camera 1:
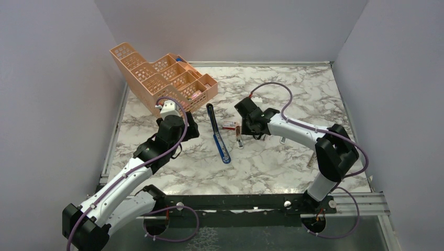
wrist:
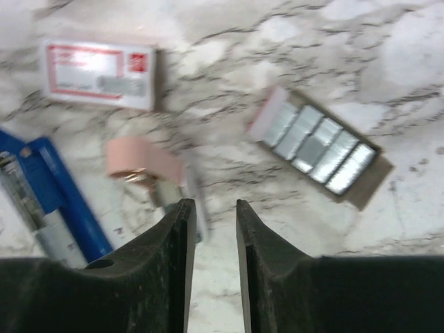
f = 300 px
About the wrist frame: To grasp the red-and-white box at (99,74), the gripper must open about 34 mm.
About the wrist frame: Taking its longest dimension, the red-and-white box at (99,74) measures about 69 mm.
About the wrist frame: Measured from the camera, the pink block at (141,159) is 133 mm away.
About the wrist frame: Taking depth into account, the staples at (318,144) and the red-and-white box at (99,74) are 137 mm apart.
